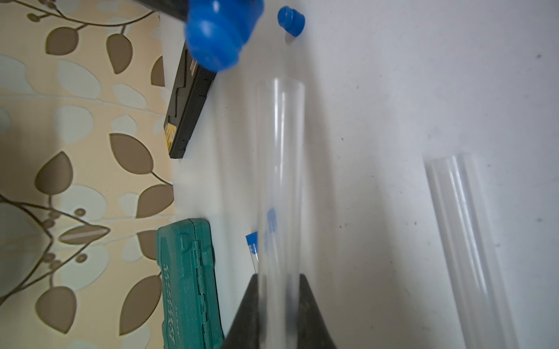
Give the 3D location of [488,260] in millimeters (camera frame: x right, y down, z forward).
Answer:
(95, 37, 88)

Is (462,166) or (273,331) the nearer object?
(273,331)

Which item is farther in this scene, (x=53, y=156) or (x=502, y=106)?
(x=53, y=156)

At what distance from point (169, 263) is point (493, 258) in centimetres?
38.2

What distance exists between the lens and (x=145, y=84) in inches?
20.69

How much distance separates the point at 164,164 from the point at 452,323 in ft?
1.92

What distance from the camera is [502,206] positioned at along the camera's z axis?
0.08 metres

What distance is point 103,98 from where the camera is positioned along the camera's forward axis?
1.527 ft

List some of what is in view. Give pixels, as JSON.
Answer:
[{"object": "clear test tube", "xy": [281, 169]}]

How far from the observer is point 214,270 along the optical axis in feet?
1.04

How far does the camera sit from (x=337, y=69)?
0.462ft

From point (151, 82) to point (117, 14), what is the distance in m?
0.18

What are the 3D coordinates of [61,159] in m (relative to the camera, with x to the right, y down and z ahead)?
(-0.451, -0.028, 0.404)

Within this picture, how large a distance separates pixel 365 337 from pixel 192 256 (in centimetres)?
24.4

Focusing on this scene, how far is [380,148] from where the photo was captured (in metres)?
0.12

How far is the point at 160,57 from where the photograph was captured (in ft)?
1.85

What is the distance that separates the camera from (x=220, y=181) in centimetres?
29.0
